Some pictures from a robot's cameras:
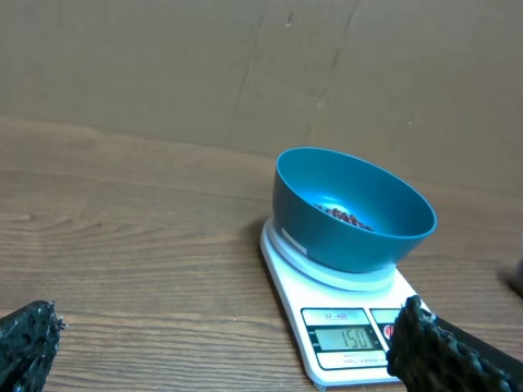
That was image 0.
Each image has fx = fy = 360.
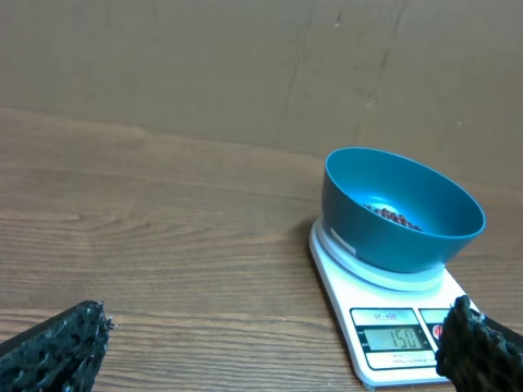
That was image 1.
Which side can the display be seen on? right
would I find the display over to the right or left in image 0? right
